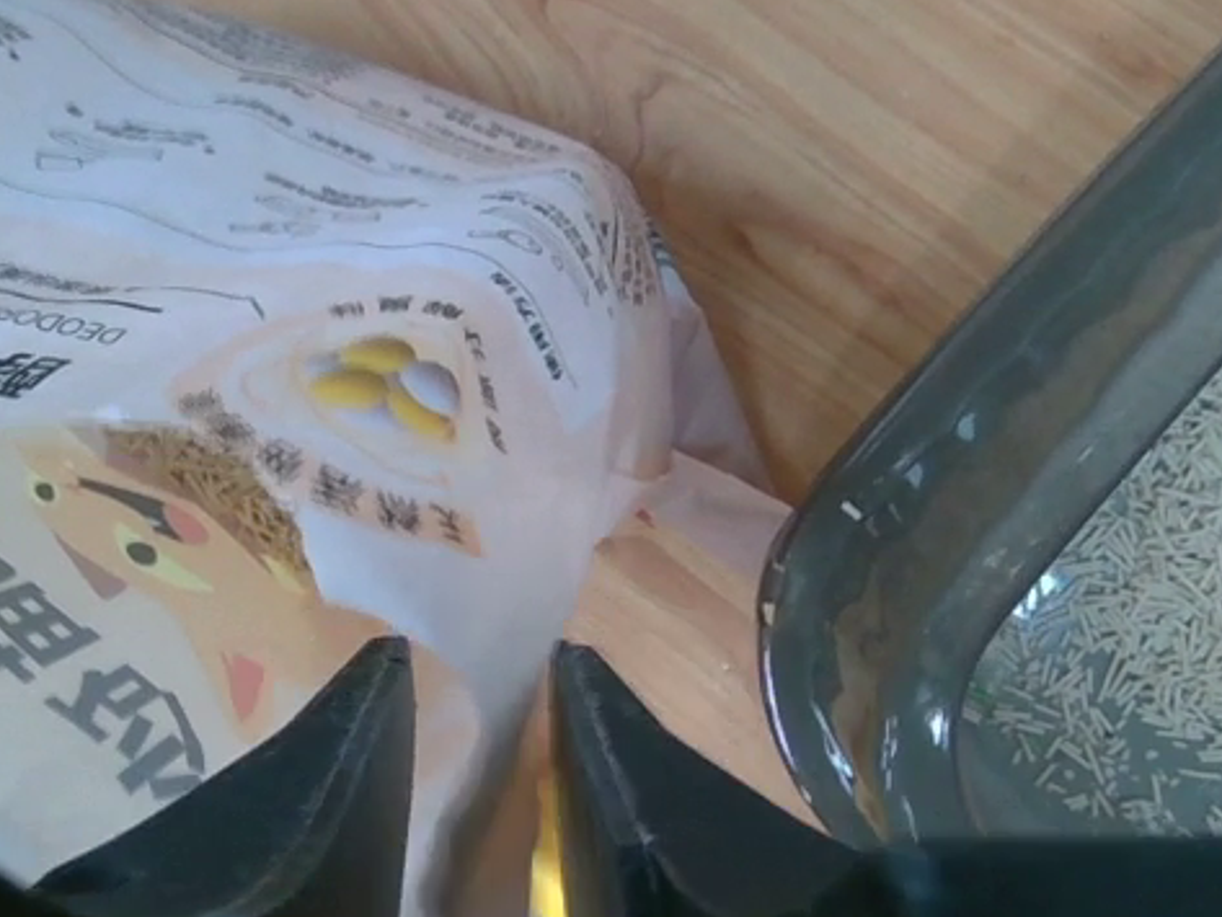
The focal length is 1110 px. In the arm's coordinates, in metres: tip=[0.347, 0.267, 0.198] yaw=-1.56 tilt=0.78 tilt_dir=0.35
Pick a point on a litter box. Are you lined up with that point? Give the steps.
Litter box: pixel (923, 561)
Going straight down, the gripper lands at: (460, 655)
Offset right in the image ~ 0.063 m
Offset up in the image ~ 0.003 m
Image right, in the arm's axes = (cos(yaw), sin(yaw)) = (cos(-1.56), sin(-1.56)) = (0.011, -1.000)
Image up, in the arm's axes = (-sin(yaw), cos(yaw)) = (1.000, 0.011)
Move = offset right * image right + offset up * image up = 0.063 * (0.011, -1.000) + 0.003 * (1.000, 0.011) = (0.004, -0.063) m
Target = tip + move = (0.347, 0.267) + (0.004, -0.063) = (0.351, 0.204) m
Distance to move = sqrt(0.004**2 + (-0.063)**2) = 0.063 m
Lined up (within 0.02 m)? 0.063 >= 0.02, so no
